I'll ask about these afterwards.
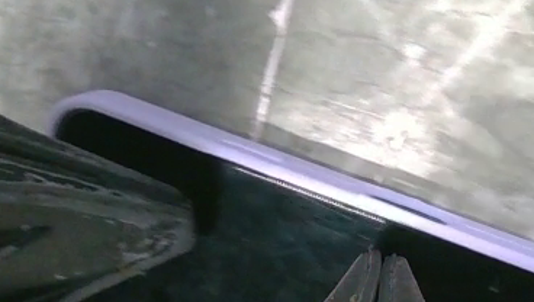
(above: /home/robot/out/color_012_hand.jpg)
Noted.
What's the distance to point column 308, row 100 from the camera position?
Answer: 15.9 cm.
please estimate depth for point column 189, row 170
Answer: 17.1 cm.
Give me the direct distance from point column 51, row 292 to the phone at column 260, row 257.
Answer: 4.9 cm.
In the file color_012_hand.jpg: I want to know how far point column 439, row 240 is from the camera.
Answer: 14.6 cm.
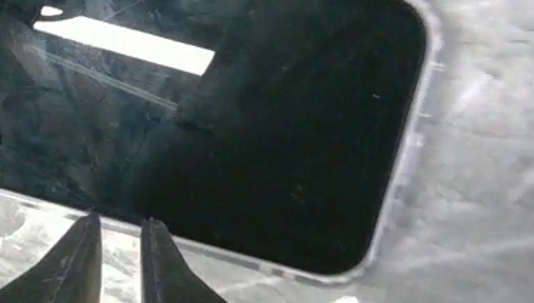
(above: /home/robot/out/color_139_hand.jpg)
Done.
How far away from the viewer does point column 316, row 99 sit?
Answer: 14.8 cm.
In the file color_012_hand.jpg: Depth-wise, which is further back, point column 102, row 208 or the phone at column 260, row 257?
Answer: The phone at column 260, row 257.
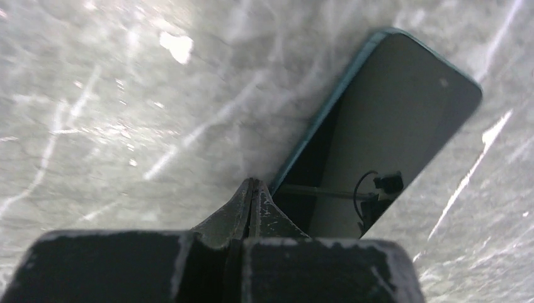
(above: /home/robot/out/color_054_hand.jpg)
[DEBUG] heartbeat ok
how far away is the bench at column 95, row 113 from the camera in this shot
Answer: 12.2 cm.
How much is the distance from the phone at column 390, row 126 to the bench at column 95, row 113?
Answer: 14.4 cm.
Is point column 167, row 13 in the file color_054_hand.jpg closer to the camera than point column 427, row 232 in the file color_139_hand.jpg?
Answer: Yes.
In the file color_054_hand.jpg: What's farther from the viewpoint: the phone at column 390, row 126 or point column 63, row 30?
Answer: The phone at column 390, row 126.
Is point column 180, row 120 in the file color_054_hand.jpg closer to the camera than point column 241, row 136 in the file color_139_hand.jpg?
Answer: Yes.
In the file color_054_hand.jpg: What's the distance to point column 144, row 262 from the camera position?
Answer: 3.2 cm.
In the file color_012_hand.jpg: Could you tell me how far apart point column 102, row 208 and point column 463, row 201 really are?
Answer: 8.1 cm.
